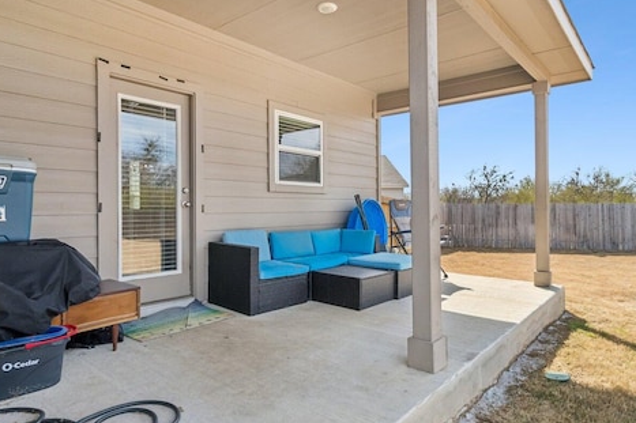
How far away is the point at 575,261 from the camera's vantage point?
28.2 feet

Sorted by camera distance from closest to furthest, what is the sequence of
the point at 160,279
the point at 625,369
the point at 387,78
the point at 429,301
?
the point at 429,301 → the point at 625,369 → the point at 160,279 → the point at 387,78

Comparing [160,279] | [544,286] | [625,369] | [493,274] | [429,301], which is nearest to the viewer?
[429,301]

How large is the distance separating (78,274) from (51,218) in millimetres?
914

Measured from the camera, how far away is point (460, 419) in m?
2.32

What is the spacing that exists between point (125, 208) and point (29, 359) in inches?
67.4

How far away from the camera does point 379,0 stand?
3542 millimetres

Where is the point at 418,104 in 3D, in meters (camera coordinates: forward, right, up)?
(2.50, 0.63, 0.67)

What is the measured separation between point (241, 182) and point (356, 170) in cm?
220

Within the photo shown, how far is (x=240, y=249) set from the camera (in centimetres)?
372

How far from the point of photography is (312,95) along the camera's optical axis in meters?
5.34

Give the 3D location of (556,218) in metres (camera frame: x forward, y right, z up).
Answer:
(10.87, 6.56, -0.19)

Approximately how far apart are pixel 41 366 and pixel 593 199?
15537 millimetres

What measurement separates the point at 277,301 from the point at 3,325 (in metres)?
2.13

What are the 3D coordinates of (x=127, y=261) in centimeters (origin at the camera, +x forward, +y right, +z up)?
(362, -168, -45)

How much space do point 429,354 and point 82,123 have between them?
3138 millimetres

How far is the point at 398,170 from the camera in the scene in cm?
1968

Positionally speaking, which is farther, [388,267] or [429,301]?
[388,267]

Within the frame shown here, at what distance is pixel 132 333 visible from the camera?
10.3ft

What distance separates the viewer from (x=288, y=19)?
390cm

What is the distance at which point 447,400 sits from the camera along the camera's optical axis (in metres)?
2.22

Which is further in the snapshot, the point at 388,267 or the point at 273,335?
the point at 388,267

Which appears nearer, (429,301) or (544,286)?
(429,301)
